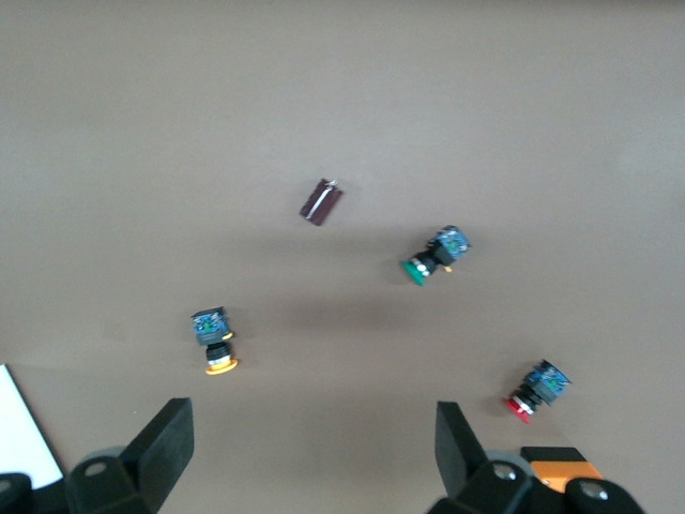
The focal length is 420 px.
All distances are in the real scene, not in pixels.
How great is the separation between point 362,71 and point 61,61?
1.169 ft

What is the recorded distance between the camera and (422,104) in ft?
1.60

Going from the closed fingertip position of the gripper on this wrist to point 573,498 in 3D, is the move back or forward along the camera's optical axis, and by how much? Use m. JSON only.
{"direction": "back", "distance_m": 0.069}

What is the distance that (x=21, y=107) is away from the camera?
495mm

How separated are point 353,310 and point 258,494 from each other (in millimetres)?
298

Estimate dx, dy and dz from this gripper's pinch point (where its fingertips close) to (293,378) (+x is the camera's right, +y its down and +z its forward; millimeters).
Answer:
(-57, 98, 382)

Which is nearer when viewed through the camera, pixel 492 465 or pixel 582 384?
pixel 492 465

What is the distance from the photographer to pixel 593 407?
0.55m

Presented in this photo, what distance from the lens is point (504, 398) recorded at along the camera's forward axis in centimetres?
54.6

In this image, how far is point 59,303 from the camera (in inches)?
21.02

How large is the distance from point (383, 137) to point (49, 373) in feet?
1.76

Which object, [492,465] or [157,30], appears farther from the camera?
[157,30]

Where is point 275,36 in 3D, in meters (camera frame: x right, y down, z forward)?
(-0.081, -0.258, 0.478)

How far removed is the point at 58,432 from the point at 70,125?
40.9 centimetres

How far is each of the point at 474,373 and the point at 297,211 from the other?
311 mm

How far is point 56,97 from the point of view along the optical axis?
49.3cm

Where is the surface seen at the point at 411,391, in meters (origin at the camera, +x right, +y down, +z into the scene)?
(0.087, 0.175, 0.546)

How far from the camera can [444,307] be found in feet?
1.73

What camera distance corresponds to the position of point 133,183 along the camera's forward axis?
0.51 meters

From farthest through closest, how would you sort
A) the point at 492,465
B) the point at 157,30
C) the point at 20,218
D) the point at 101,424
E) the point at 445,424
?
the point at 101,424, the point at 20,218, the point at 157,30, the point at 445,424, the point at 492,465

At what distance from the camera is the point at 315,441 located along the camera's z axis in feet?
1.84

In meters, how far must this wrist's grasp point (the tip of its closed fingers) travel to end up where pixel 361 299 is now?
0.36

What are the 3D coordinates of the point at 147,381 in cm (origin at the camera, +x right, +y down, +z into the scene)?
(-26.5, 16.4, 55.0)

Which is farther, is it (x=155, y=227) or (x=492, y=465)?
(x=155, y=227)

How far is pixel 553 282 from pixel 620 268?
0.08m

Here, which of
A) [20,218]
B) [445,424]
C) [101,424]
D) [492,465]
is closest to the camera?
[492,465]

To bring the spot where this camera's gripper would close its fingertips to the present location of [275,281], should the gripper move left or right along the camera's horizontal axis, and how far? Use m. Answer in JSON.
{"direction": "left", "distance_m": 0.077}
